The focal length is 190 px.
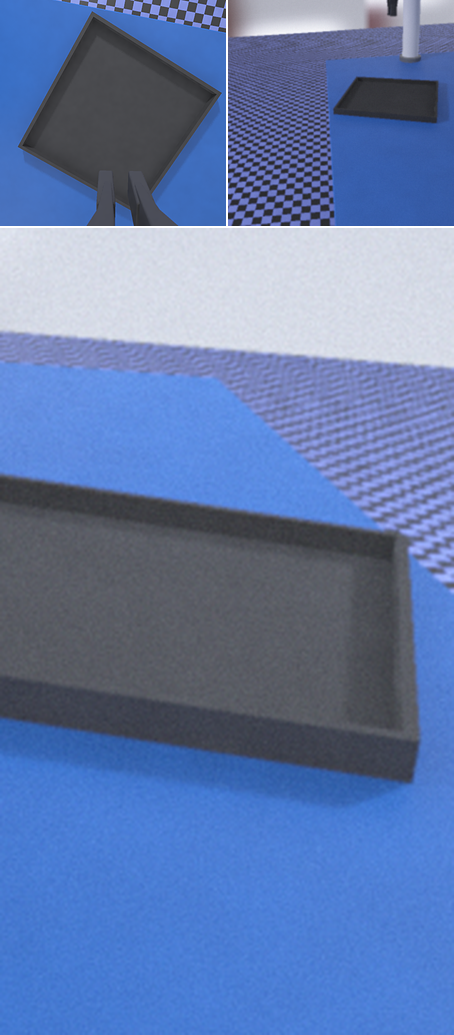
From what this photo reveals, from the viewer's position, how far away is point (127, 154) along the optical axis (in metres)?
0.38

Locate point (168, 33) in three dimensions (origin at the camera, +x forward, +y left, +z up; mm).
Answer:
(348, -101, 145)

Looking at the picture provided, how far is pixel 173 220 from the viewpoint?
0.41 metres

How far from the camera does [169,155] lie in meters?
0.38

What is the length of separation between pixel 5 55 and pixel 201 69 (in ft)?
1.21

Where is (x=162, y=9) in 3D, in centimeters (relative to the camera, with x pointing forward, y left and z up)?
(95.7, -24.6, 52.2)

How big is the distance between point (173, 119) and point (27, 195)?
33.7 centimetres

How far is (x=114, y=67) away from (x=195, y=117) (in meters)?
0.18

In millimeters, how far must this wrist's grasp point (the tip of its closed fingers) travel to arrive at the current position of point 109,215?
49

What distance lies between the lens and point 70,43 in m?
0.34

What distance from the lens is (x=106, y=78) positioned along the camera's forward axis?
352 mm

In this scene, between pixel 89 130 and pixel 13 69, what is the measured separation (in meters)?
0.19

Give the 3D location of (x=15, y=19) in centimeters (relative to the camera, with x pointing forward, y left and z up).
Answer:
(33.2, 17.8, 17.1)

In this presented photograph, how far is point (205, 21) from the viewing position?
0.98 metres

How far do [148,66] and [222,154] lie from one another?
9.10 inches

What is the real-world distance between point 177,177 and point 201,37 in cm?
27.5

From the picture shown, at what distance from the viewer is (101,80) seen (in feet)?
1.16

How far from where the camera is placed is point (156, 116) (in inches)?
14.45

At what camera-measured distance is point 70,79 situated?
0.35m
